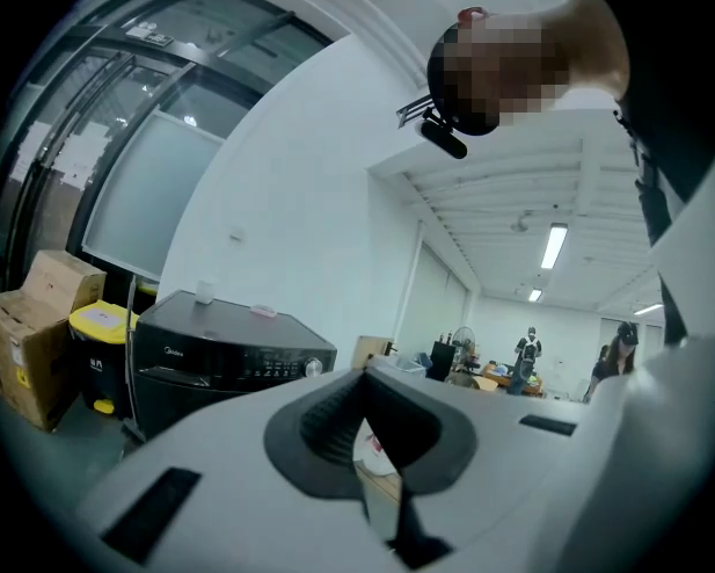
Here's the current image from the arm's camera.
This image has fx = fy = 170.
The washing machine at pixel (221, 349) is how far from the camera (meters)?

Approx. 0.34 metres.

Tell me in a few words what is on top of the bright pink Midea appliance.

The Midea appliance is black, with small light-coloured items on top.

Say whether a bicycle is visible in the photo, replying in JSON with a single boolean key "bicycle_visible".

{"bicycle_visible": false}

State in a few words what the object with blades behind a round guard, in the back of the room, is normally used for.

Moving air to cool people

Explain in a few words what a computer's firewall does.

Filters network traffic to block unwanted connections

